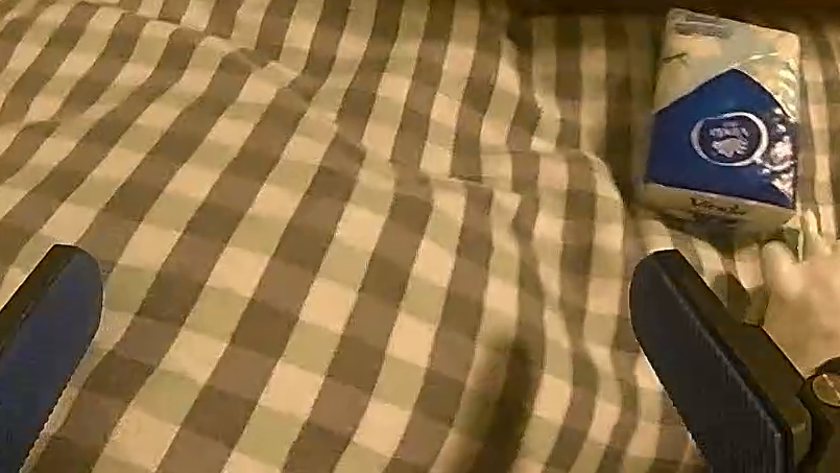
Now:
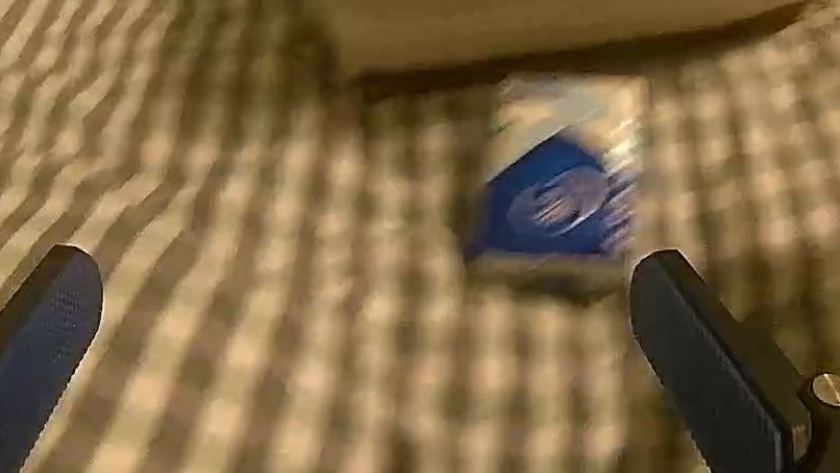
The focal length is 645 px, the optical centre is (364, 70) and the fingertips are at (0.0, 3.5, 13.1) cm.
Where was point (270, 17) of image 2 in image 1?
out of view
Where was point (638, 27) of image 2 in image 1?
out of view
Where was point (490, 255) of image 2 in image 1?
[658, 185]
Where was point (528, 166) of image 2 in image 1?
[701, 98]
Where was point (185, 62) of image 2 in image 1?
out of view
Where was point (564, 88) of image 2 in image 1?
[730, 28]
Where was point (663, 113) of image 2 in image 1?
[808, 72]
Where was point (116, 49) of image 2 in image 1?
out of view
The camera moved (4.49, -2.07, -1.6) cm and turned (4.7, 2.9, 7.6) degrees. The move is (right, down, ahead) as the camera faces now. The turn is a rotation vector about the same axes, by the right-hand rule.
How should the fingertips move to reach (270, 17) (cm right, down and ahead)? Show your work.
Same point in image 1: out of view, so can't triangulate
Depth by eye ≈ 28.5 cm
Right of the camera = (x - centre x) * depth / focal length = (270 - 364) * 28.5 / 645 = -4.2 cm
Down from the camera = (y - centre y) * depth / focal length = (17 - 70) * 28.5 / 645 = -2.3 cm
Offset = (right, down, depth) - fingertips = (-4.2, -2.3, 28.5) - (0.0, 3.5, 13.1) = (-4.2, -5.8, 15.4) cm
Between the fingers? no
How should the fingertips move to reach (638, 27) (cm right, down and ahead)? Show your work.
Same point in image 1: out of view, so can't triangulate
Depth by eye ≈ 23.4 cm
Right of the camera ≈ 10.6 cm
Down from the camera ≈ -1.7 cm
Offset = (right, down, depth) - fingertips = (10.6, -1.7, 23.4) - (0.0, 3.5, 13.1) = (10.6, -5.2, 10.3) cm
Between the fingers? no
